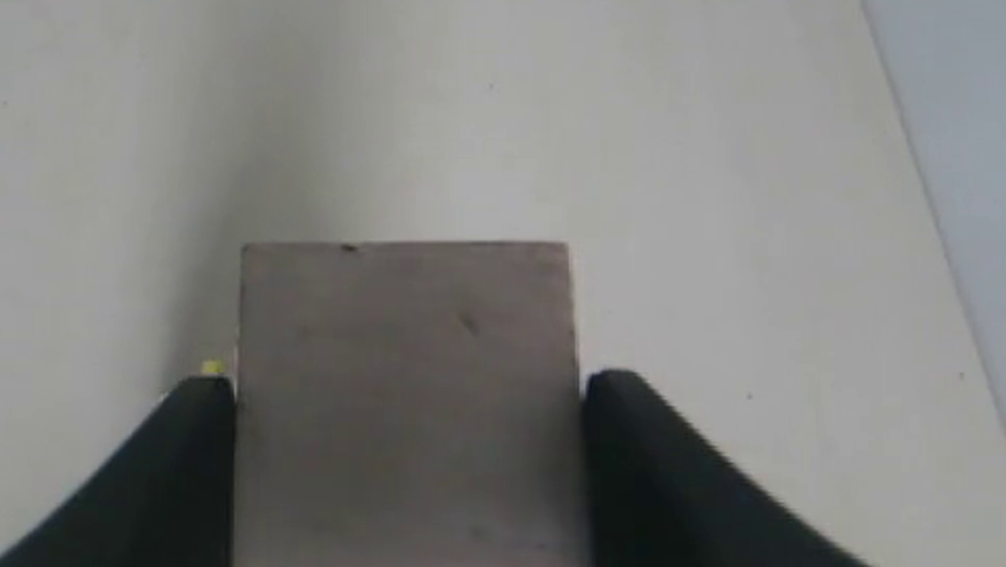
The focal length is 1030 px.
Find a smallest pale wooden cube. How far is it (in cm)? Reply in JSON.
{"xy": [410, 381], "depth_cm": 11.5}
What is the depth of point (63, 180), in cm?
42.8
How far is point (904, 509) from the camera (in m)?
0.44
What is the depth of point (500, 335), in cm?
11.7
